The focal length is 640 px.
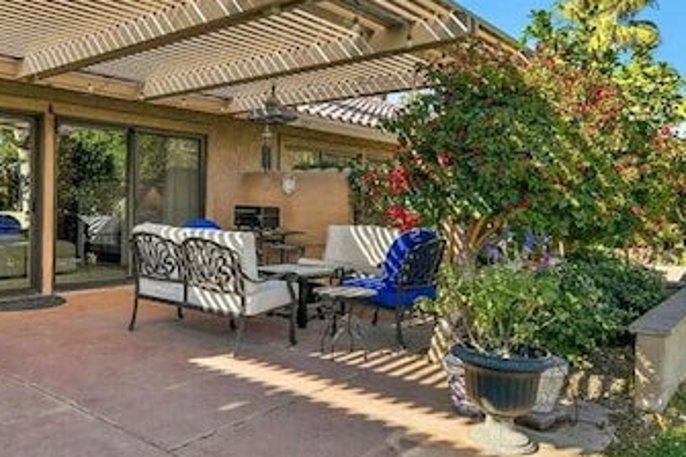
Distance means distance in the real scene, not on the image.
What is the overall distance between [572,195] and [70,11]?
4.11m

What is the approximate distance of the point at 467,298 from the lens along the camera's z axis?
384 cm

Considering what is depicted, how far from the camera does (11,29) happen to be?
5423 mm

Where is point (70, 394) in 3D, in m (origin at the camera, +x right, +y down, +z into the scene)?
(-1.71, 1.04, 3.80)

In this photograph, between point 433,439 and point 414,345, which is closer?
point 433,439

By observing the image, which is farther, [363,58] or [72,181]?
[72,181]

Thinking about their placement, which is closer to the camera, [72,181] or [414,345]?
[414,345]

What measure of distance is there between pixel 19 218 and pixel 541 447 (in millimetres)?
6311

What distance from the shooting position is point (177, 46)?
6.26 metres

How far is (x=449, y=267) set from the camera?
15.0 feet

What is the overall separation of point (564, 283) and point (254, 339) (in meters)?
2.55

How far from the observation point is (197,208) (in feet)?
32.0

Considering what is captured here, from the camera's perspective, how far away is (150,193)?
29.2 feet

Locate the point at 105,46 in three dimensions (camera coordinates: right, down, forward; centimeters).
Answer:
(-221, -170, 558)

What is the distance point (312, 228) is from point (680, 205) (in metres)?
5.25

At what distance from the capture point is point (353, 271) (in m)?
7.48

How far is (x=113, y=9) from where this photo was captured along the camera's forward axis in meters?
5.05

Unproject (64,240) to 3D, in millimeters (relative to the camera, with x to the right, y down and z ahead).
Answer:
(-3615, 165, 7789)

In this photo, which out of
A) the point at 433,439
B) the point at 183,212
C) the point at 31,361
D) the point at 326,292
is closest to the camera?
the point at 433,439

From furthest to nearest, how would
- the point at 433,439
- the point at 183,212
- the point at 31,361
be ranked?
the point at 183,212, the point at 31,361, the point at 433,439

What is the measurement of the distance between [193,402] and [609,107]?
325 cm

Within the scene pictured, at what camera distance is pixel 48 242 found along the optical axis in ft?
24.4

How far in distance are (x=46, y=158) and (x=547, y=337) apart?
5929mm
